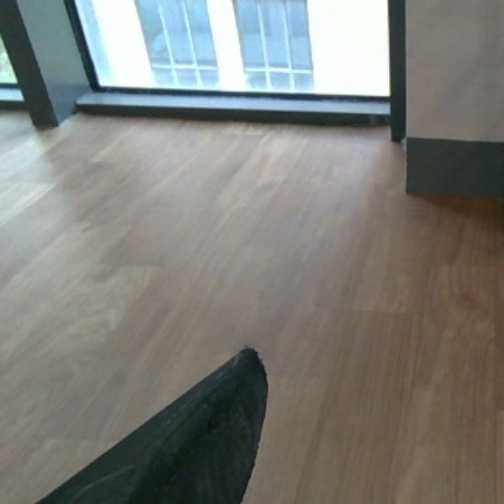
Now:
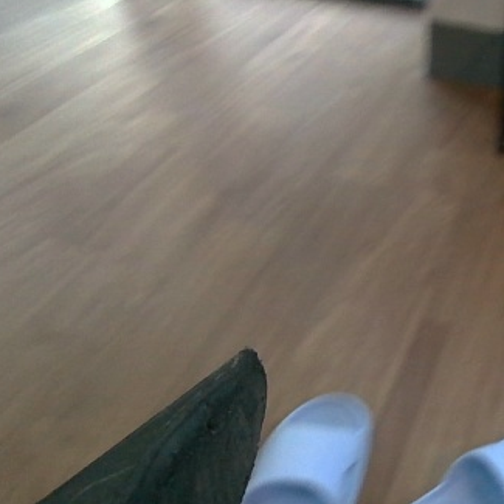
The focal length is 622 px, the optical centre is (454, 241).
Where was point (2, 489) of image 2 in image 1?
out of view
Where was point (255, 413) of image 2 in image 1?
on the gripper
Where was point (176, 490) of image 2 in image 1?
on the gripper
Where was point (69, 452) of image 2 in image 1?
out of view
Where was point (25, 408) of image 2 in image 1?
out of view
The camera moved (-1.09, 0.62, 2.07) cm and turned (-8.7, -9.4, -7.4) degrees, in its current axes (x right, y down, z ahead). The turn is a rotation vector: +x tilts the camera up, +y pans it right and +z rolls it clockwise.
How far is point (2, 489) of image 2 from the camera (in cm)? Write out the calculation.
Same point in image 1: out of view, so can't triangulate
Depth by eye: about 58.6 cm
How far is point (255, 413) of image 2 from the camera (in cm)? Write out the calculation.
Same point in image 1: it moves with the camera, so can't triangulate
Depth by eye: about 9.6 cm
